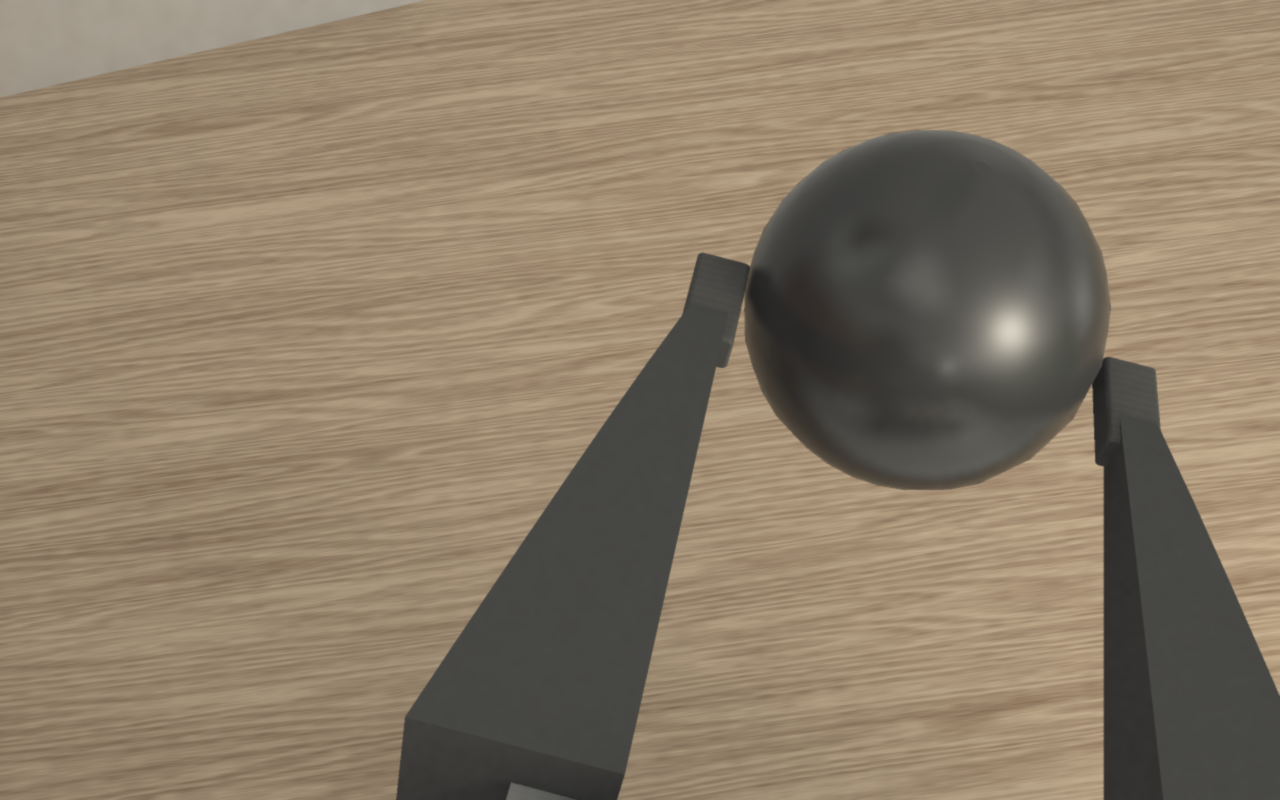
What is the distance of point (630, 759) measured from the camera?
1.663 m

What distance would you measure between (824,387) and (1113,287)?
1.956 meters

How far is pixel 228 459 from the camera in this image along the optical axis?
6.600 ft

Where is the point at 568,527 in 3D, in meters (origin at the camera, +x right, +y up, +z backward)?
(-0.010, -0.019, -0.220)

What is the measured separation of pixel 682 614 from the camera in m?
1.788

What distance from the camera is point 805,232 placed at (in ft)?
0.864

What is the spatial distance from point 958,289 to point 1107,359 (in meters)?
0.044

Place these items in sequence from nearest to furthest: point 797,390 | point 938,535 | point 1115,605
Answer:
point 1115,605 → point 797,390 → point 938,535

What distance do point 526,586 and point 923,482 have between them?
9.1 centimetres

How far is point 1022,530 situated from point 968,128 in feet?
2.607

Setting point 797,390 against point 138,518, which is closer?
point 797,390

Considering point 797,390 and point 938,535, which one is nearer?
point 797,390

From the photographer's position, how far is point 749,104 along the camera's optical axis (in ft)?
8.065

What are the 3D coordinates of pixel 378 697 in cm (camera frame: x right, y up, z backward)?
(-30.0, -34.1, -174.1)

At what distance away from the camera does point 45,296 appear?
2265 millimetres

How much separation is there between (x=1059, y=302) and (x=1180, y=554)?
46 mm

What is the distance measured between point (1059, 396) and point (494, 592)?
0.110 meters

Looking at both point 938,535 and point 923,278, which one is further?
point 938,535

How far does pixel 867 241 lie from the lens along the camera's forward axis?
0.835 ft

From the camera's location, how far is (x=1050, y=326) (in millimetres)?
254

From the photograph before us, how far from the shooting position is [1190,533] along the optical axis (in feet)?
0.804

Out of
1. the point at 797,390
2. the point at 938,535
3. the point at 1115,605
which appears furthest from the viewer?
the point at 938,535

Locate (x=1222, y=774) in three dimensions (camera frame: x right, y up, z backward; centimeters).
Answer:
(8.0, -5.1, -20.8)
